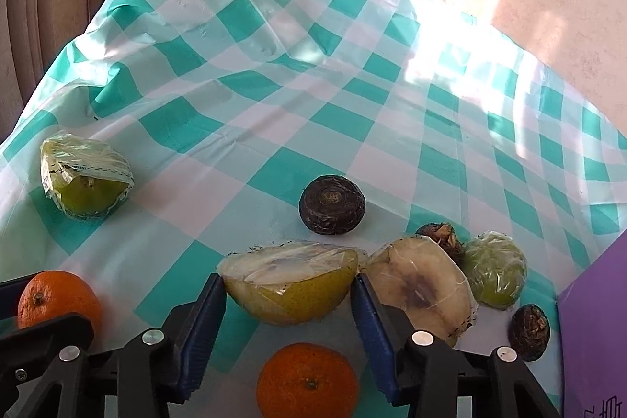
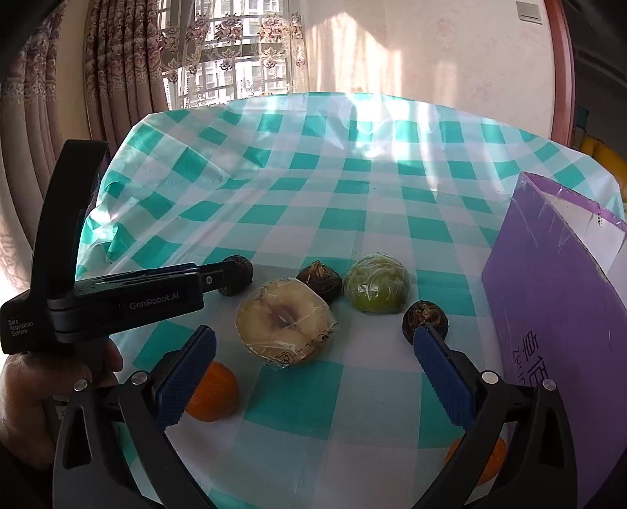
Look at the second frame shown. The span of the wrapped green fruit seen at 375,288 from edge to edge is 5 centimetres.
